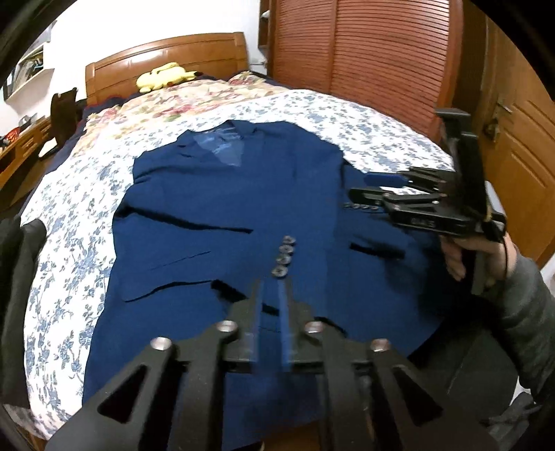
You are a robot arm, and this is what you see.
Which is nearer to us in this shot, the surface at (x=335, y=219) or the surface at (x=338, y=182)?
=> surface at (x=335, y=219)
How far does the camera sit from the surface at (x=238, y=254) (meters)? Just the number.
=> 0.231
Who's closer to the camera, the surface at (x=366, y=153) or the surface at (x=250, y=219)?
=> surface at (x=250, y=219)
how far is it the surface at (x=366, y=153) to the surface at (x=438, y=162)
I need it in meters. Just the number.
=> 0.218
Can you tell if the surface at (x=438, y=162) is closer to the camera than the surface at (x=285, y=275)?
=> No
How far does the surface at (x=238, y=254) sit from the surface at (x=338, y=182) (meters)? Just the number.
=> 0.207
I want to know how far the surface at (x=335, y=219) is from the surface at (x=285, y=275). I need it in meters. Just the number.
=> 0.109
